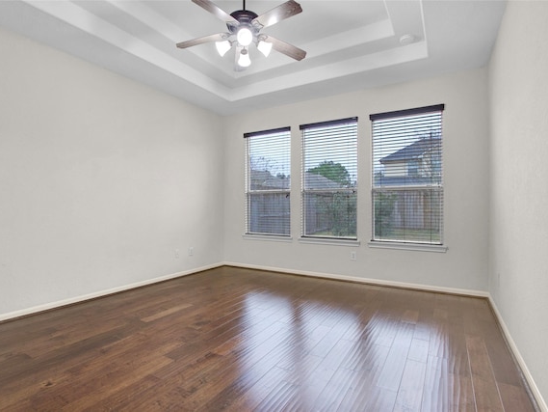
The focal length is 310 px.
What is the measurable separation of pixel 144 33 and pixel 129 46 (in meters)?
0.22

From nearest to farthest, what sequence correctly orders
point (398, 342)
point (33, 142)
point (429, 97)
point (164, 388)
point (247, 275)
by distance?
point (164, 388) < point (398, 342) < point (33, 142) < point (429, 97) < point (247, 275)

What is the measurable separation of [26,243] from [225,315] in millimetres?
2126

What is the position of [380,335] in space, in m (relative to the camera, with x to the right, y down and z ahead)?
(0.90, 1.09, 2.63)

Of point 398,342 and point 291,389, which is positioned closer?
point 291,389

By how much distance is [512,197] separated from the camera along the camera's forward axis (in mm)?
2475

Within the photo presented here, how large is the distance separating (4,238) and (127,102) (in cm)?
212

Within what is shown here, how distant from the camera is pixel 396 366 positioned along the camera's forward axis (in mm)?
2125

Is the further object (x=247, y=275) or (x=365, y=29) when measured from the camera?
(x=247, y=275)

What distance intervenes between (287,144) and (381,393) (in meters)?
3.98

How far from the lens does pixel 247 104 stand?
201 inches

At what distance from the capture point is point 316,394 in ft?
5.86

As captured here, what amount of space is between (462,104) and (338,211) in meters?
2.08

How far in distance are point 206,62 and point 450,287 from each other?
427 centimetres

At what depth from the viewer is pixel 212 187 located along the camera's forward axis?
543 centimetres

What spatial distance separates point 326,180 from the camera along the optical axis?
15.8 feet

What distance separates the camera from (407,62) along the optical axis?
3639 millimetres

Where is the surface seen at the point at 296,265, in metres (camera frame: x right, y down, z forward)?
(0.35, 0.97, 4.99)

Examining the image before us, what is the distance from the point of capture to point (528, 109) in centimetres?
198

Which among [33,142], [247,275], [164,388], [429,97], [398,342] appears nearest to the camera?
[164,388]

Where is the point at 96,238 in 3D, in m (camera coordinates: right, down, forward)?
(-2.13, 0.39, 3.62)

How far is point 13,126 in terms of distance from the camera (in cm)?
289

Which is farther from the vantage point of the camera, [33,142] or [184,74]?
[184,74]
